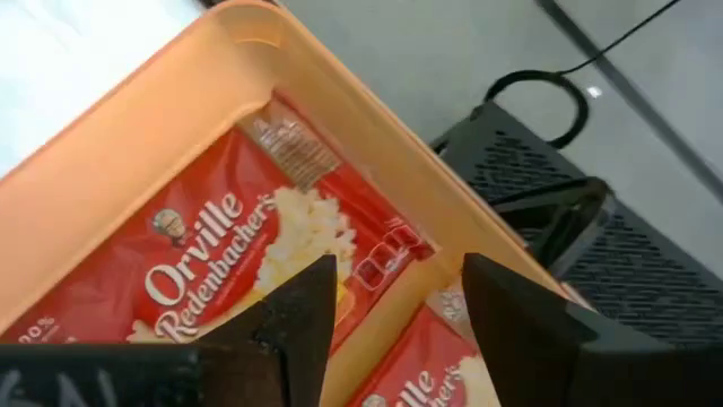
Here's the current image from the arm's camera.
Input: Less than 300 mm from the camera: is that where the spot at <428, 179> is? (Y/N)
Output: Y
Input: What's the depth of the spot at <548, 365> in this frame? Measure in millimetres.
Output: approx. 65 mm
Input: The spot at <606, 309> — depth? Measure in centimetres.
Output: approx. 53.9 cm
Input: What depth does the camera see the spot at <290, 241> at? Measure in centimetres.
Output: approx. 16.0 cm
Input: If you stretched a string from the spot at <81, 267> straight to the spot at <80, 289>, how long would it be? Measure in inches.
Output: approx. 0.3 in
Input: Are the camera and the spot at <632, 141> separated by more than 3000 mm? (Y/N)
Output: N
